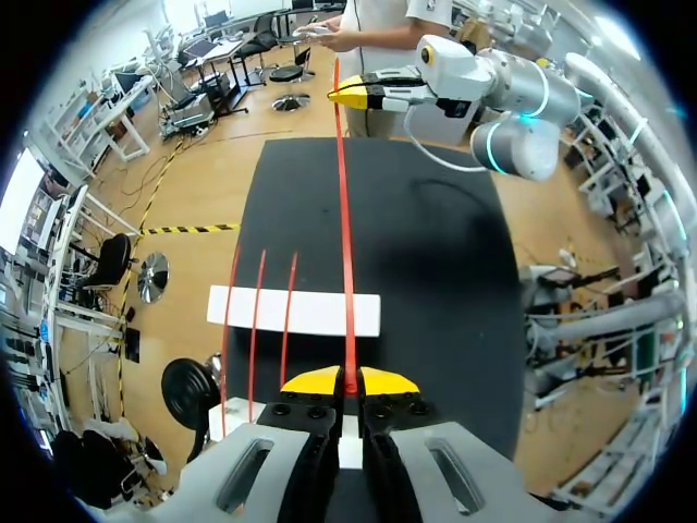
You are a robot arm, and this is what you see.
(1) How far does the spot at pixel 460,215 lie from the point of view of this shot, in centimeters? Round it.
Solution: It's roughly 53 cm from the lens.
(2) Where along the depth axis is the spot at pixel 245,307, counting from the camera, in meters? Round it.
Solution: About 0.33 m.
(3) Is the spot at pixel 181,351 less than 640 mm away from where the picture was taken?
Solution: Nope.
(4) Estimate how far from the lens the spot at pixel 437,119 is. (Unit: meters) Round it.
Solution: 1.43 m.
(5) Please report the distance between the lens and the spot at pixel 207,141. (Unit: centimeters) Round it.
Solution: The camera is 160 cm from the spot at pixel 207,141.
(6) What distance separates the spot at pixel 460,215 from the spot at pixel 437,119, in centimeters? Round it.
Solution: I get 143 cm.
